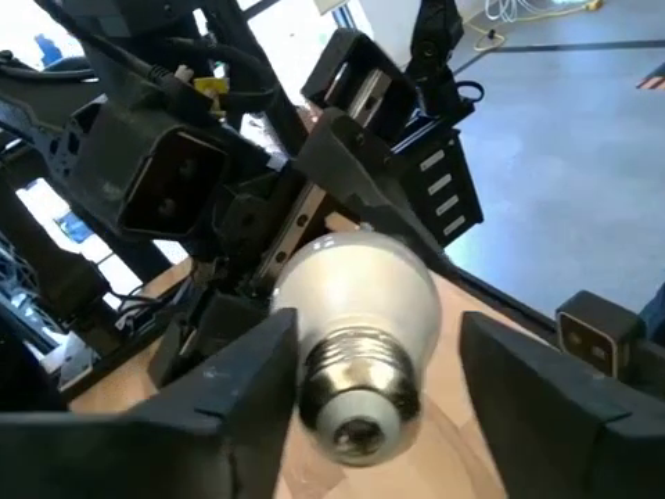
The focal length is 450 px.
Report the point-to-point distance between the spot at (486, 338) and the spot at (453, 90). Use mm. Around 602 millimeters.
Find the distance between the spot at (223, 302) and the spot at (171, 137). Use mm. Around 66 millimeters.
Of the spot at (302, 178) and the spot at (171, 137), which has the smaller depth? The spot at (171, 137).
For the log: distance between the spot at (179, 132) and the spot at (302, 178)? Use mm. Around 53 millimeters.
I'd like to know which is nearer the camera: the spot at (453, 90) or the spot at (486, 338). The spot at (486, 338).
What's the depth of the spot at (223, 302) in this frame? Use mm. Around 180 millimeters.
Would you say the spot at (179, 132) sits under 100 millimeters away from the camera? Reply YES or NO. NO.
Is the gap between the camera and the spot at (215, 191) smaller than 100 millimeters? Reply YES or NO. NO.
